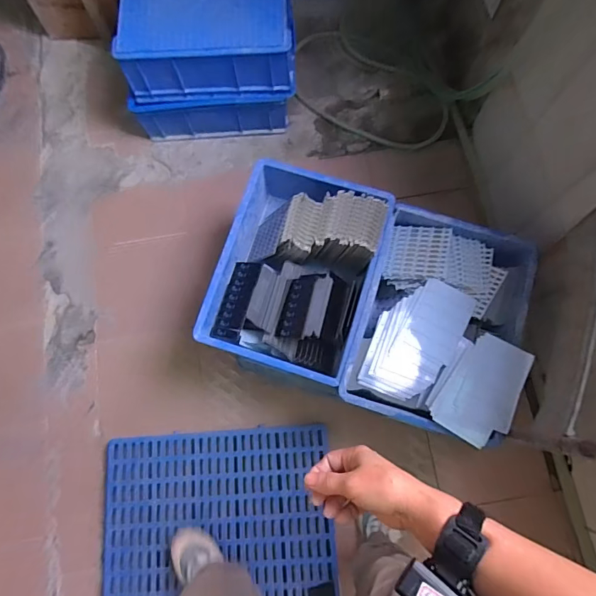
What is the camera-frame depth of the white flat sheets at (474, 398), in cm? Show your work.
Edges: (512, 344), (458, 436)
Real size across the line of sight ≈ 22.3 cm
Apparent size = √((512 − 458)² + (436 − 344)²) = 107 px
Focal length ≈ 430 px
Depth = focal length × real size / apparent size = 430 × 22.3 / 107 = 89.6 cm
